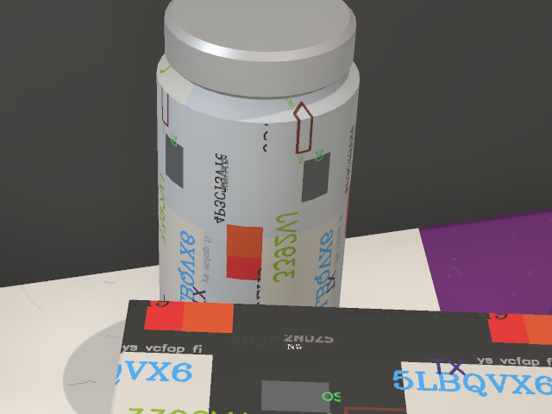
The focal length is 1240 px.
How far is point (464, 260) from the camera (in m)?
0.496
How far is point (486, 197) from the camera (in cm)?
51.1
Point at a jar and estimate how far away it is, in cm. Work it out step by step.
Position in the image: (255, 150)
Edges: (158, 153), (352, 153)
Apparent size = 352 - 158 = 194 px
Real size ≈ 5.9 cm
Distance from the camera = focal length * real size / apparent size = 1240 * 5.9 / 194 = 37.7 cm
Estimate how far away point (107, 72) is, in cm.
42.9
